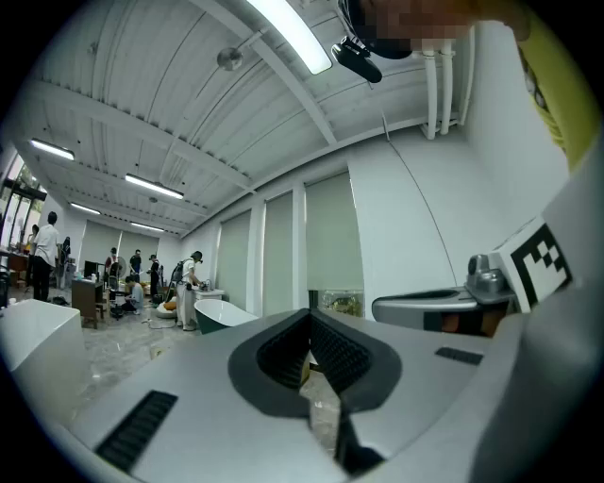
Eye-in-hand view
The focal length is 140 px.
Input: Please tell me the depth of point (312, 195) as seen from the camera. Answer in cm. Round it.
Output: About 211 cm from the camera.
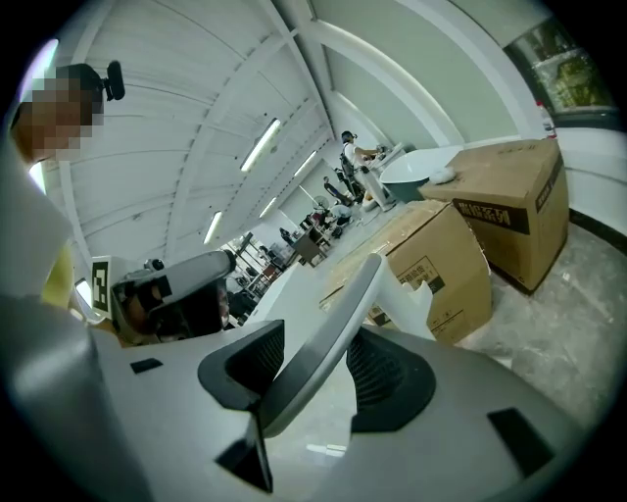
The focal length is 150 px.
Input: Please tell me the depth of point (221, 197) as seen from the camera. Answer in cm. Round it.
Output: About 324 cm from the camera.
